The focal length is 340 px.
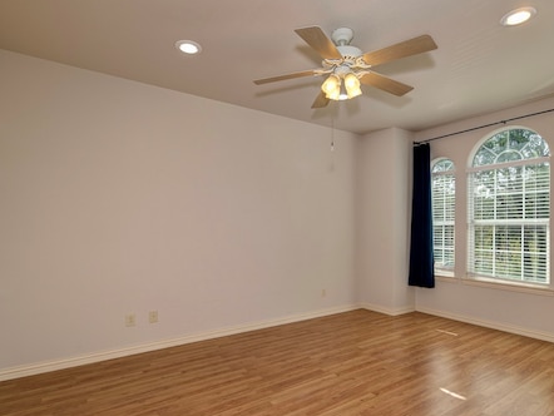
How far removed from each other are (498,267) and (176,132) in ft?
14.7

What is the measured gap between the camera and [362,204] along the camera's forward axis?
565 cm

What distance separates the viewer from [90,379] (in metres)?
2.96

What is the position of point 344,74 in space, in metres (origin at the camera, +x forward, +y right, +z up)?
(2.56, 0.50, 0.97)

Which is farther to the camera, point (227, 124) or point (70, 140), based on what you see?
point (227, 124)

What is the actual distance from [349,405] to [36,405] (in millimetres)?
2355

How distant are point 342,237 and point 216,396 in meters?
3.39

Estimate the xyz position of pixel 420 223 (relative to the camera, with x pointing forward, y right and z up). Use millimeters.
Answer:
(5147, 2188, -252)

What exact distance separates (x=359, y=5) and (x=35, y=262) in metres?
3.43

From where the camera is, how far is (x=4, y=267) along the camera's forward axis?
300cm

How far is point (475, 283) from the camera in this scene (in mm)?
4644

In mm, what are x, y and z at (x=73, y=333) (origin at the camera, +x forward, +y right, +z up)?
(3245, -1962, -1224)

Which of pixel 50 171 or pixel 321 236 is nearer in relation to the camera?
pixel 50 171

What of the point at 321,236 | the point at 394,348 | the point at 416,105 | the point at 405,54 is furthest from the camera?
the point at 321,236

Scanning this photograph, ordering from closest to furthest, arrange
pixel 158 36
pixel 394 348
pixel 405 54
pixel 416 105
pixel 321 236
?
pixel 405 54 < pixel 158 36 < pixel 394 348 < pixel 416 105 < pixel 321 236

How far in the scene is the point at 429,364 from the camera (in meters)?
3.26

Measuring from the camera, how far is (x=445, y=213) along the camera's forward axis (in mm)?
5160

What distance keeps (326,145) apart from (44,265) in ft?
13.0

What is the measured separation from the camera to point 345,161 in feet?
18.4

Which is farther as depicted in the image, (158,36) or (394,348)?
(394,348)

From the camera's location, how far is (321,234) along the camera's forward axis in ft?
17.2

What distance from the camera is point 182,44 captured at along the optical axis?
9.70 ft

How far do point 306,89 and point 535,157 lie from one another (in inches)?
116
